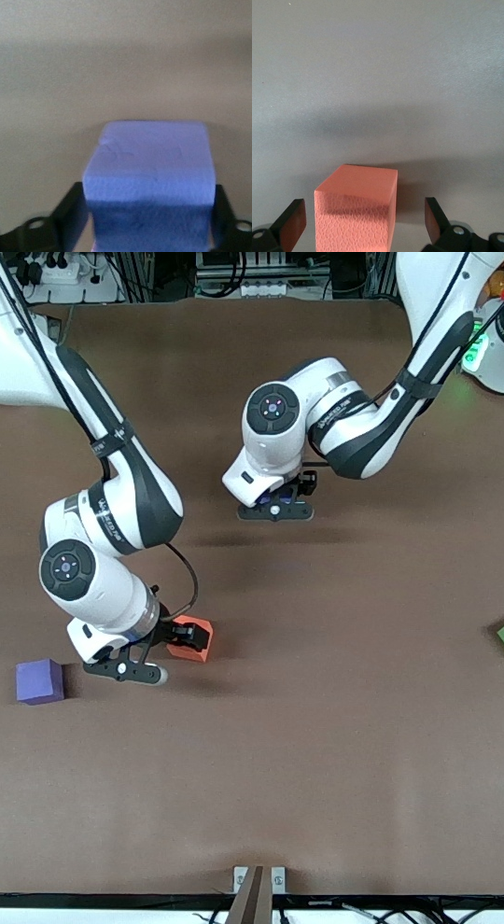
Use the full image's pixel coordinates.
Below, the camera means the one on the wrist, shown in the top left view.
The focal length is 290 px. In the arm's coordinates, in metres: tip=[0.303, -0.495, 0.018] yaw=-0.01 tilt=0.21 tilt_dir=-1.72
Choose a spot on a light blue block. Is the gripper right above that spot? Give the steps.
Light blue block: at (148, 174)
Spot straight below the gripper: (148, 204)
Offset right in the image ≈ 0.005 m
Offset up in the image ≈ 0.042 m
Image right, in the arm's axes = (cos(yaw), sin(yaw)) = (cos(-0.01), sin(-0.01)) = (1.000, -0.010)
Image up, in the arm's axes = (-sin(yaw), cos(yaw)) = (0.010, 1.000)
Move = offset right × image right + offset up × image up = 0.005 × (1.000, -0.010) + 0.042 × (0.010, 1.000) = (0.005, 0.042) m
Goal = tip + move = (0.303, -0.495) + (0.005, 0.042) = (0.308, -0.453) m
Distance to move = √(0.005² + 0.042²) = 0.042 m
Lined up (within 0.02 m)? 0.042 ≥ 0.02, so no
